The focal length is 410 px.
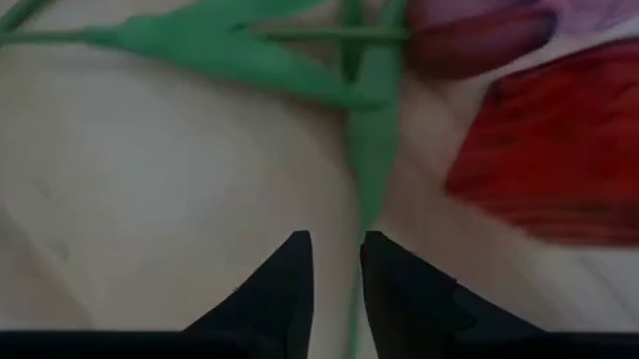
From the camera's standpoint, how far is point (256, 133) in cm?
15.8

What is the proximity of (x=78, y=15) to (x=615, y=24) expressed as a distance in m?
0.215

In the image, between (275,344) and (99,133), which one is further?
(99,133)

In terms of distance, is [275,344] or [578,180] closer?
[275,344]

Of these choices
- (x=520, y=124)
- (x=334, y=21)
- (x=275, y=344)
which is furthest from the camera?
(x=334, y=21)

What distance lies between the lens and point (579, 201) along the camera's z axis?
0.395ft

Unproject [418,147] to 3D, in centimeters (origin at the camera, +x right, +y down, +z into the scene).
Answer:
(3.9, -1.3, 16.4)

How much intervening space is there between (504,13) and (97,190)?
0.155m

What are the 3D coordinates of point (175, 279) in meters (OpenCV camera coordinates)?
(-0.055, 0.038, 0.153)

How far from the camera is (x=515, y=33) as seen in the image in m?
0.134

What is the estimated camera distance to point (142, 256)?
15.2 centimetres

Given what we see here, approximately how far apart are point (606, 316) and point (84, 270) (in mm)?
205

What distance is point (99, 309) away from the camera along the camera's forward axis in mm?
149

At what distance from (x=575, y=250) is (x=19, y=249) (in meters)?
0.216

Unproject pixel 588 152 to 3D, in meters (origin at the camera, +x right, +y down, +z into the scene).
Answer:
(0.072, -0.007, 0.112)

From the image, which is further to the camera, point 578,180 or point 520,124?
point 520,124

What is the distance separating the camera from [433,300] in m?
0.070

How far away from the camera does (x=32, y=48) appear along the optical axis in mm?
150

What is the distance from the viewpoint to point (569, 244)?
0.166 meters

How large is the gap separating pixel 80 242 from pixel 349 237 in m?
0.102

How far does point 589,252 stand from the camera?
16.9cm

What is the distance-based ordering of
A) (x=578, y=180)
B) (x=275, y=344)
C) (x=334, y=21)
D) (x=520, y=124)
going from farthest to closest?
(x=334, y=21), (x=520, y=124), (x=578, y=180), (x=275, y=344)

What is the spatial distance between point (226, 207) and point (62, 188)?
6.2 cm
